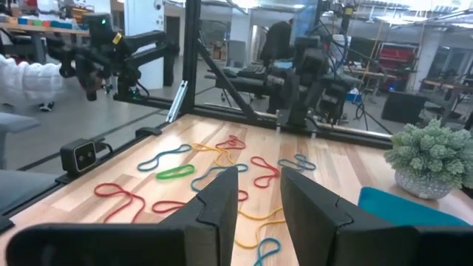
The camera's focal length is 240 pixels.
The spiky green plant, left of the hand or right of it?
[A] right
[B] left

[A]

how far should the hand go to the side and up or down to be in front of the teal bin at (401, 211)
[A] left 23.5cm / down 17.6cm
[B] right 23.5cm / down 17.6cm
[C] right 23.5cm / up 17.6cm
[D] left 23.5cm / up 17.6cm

[B]

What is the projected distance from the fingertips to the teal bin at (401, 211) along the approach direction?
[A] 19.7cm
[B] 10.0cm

[A]

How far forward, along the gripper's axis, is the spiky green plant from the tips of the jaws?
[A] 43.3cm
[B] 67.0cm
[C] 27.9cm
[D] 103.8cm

[C]

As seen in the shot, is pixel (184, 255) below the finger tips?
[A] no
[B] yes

[B]

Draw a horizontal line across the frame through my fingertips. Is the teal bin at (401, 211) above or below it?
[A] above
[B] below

[B]

